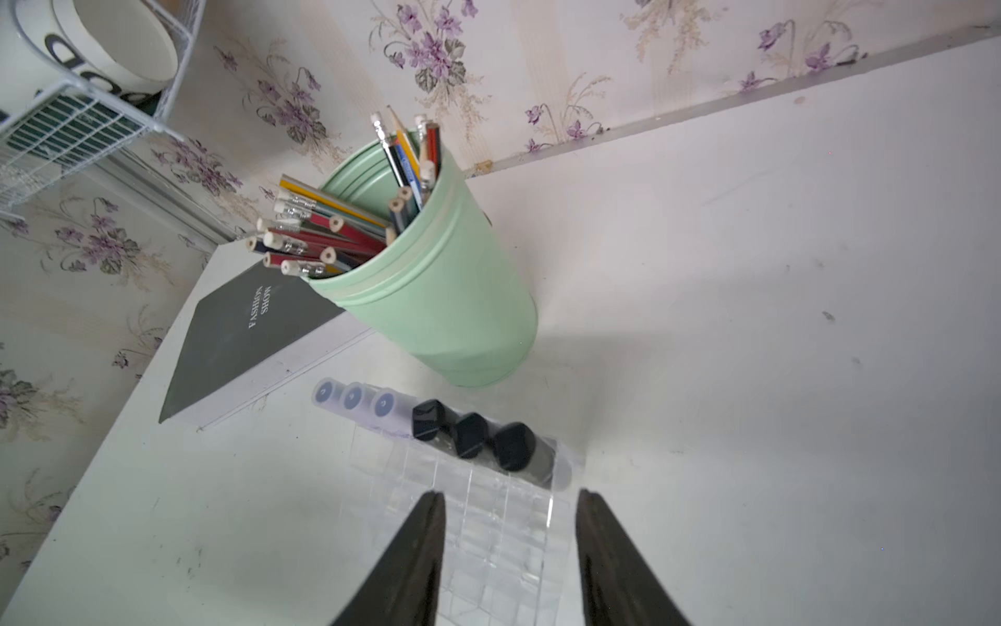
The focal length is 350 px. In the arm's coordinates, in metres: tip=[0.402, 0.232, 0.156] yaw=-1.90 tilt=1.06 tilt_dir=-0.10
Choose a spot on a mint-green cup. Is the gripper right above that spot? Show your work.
Mint-green cup: pixel (439, 292)
Where the gripper would land: (598, 531)
Gap right in the image ≈ -0.056 m
Gap up in the image ≈ 0.105 m
Image right, in the arm's axes = (cos(yaw), sin(yaw)) = (cos(-1.90), sin(-1.90)) = (-0.323, -0.946)
Image up, in the arm's axes = (-sin(yaw), cos(yaw)) = (0.946, -0.323)
Move = gap right × image right + gap up × image up = -0.056 × (-0.323, -0.946) + 0.105 × (0.946, -0.323) = (0.117, 0.019) m
New position = tip + move = (0.402, 0.232) + (0.117, 0.019) = (0.519, 0.251) m
Length of the move = √(0.117² + 0.019²) = 0.119 m
Lined up (within 0.02 m)? 0.119 ≥ 0.02, so no
